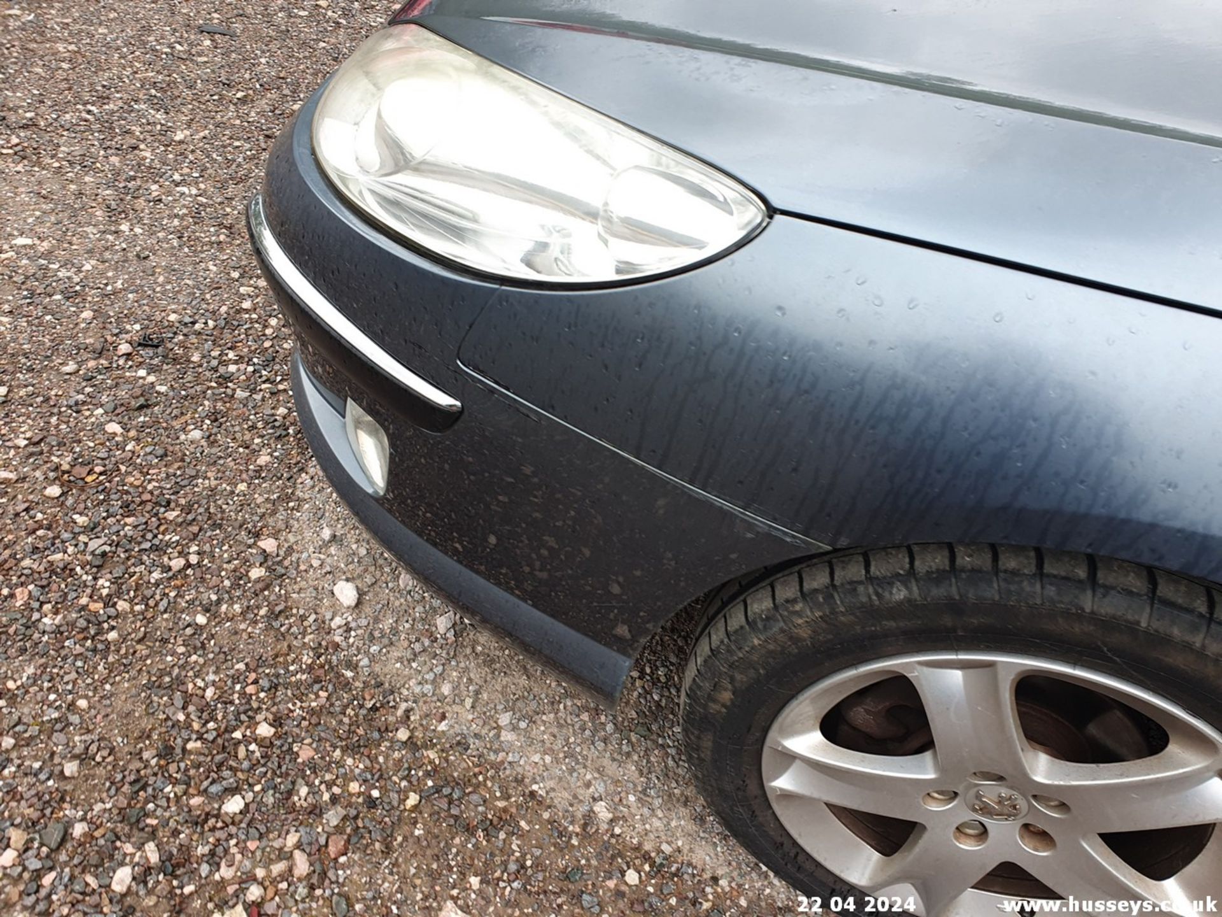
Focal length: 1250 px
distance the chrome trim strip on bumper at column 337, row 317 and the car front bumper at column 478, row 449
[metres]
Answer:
About 0.23 m
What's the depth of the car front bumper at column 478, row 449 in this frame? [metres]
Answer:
About 1.31 m
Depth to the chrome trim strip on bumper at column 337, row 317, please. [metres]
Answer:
About 1.39 m
